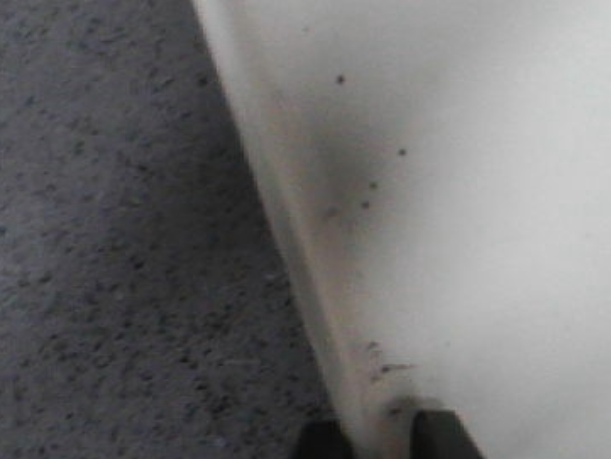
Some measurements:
how far away is pixel x=246, y=11 from the camera in this shot
(Unit: m)
Answer: 0.124 m
camera to pixel x=349, y=243 distance pls
(Unit: m)
Answer: 0.128 m
Let me know the depth of pixel x=229, y=402. (Unit: m)
Answer: 0.232 m
what depth is pixel x=254, y=131 at
(Unit: m)
Answer: 0.132 m
the depth at pixel x=459, y=254, in m?
Answer: 0.127 m
Nearer to camera: pixel x=520, y=149, or pixel x=38, y=244?
Answer: pixel x=520, y=149
how far between pixel x=229, y=402 and pixel x=459, y=254
(Unit: m)
Answer: 0.122 m
